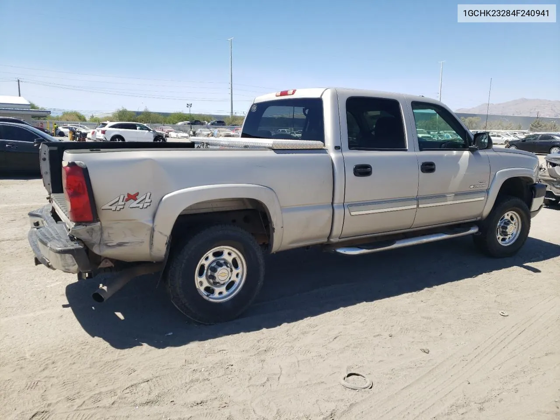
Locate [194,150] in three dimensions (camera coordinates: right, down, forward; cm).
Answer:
(-71, -50, 363)

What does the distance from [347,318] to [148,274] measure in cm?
228

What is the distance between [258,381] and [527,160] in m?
4.86

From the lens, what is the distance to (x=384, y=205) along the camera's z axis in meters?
4.52

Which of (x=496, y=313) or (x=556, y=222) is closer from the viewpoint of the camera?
(x=496, y=313)

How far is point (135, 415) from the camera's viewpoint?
261 cm

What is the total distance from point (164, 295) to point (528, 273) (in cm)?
430

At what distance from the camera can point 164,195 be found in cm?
336

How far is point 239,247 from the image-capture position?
378 centimetres

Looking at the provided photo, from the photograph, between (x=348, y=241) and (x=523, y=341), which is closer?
(x=523, y=341)

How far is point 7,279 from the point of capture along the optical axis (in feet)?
15.0

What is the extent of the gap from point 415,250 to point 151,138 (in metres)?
23.9

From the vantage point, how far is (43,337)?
3.48 m

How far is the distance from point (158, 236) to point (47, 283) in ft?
6.40

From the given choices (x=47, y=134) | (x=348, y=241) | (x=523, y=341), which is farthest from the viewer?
(x=47, y=134)

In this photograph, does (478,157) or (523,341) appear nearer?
(523,341)

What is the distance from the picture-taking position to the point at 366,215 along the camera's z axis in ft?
14.5

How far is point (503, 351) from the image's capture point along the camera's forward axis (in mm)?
3471

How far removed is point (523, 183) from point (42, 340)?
5963 mm

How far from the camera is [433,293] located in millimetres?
4637

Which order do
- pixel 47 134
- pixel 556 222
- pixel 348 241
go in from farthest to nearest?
pixel 47 134, pixel 556 222, pixel 348 241

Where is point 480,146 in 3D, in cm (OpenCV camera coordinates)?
(243, -77, 529)

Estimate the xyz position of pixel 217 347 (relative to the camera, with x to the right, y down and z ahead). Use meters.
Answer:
(-0.49, 1.07, 3.42)
